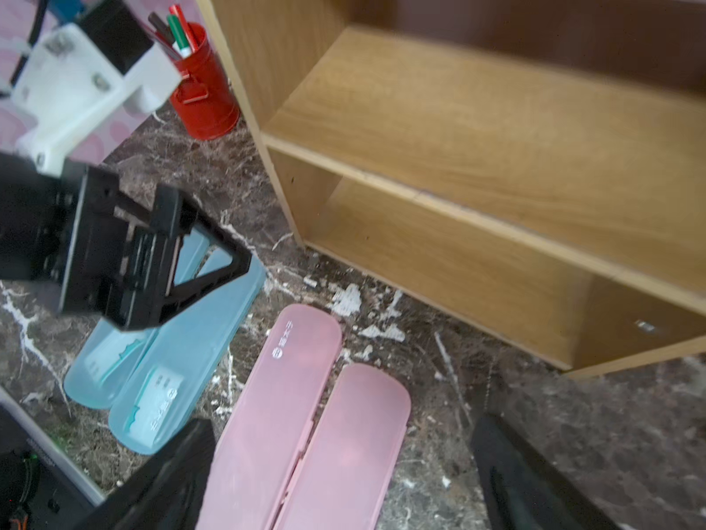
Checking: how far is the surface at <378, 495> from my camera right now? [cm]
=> Roughly 25.5 cm
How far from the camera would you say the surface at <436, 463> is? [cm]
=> Roughly 27.8 cm
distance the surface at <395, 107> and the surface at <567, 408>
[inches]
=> Roughly 11.8 in
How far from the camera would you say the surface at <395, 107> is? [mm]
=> Roughly 226 mm
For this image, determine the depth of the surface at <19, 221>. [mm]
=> Roughly 119 mm
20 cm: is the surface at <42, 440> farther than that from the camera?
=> Yes
